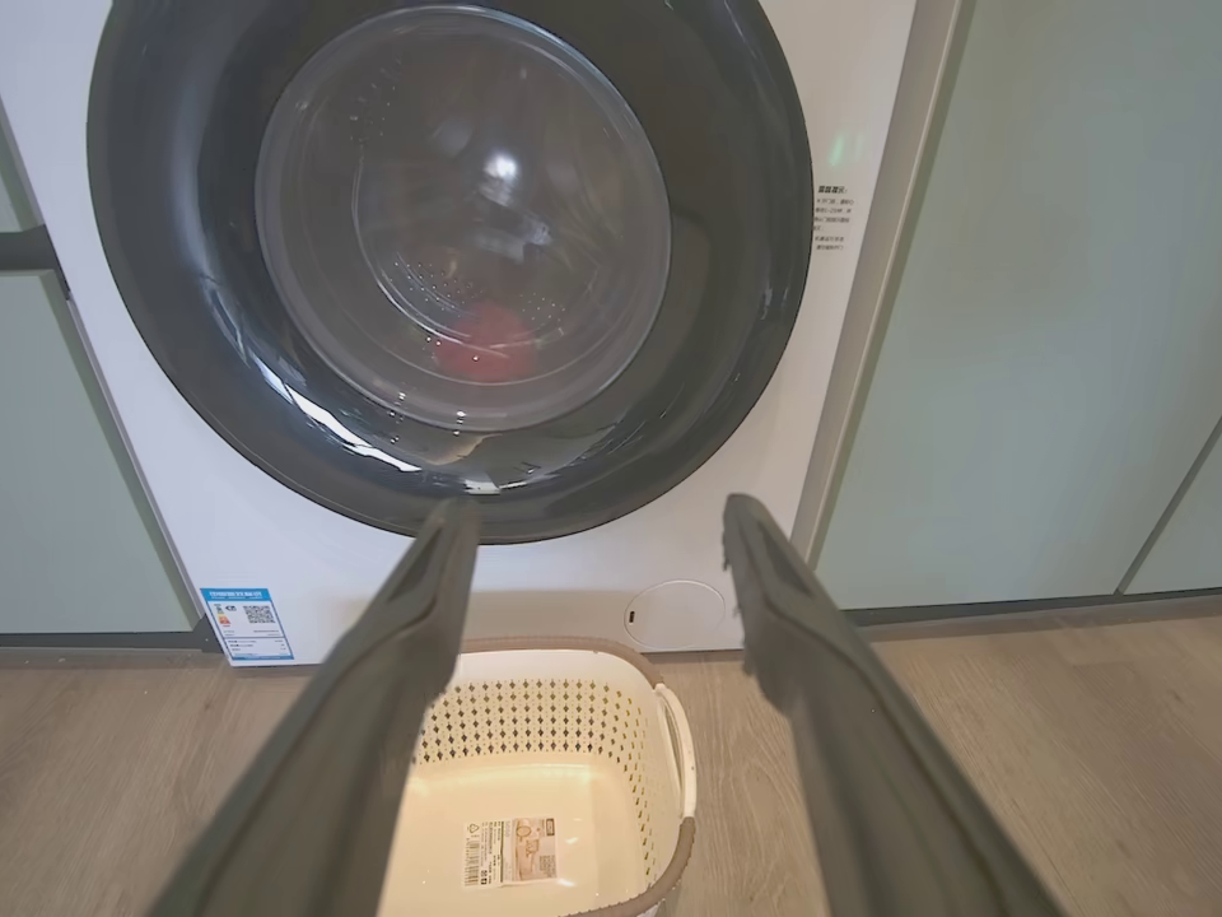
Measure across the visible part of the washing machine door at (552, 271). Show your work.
Physical size ≈ 47.6 cm
Endpoints: (112, 271), (806, 271)
Size in pixels = 806 - 112 = 694 px
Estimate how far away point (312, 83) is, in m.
0.401
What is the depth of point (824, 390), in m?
0.541
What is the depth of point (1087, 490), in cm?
65.2
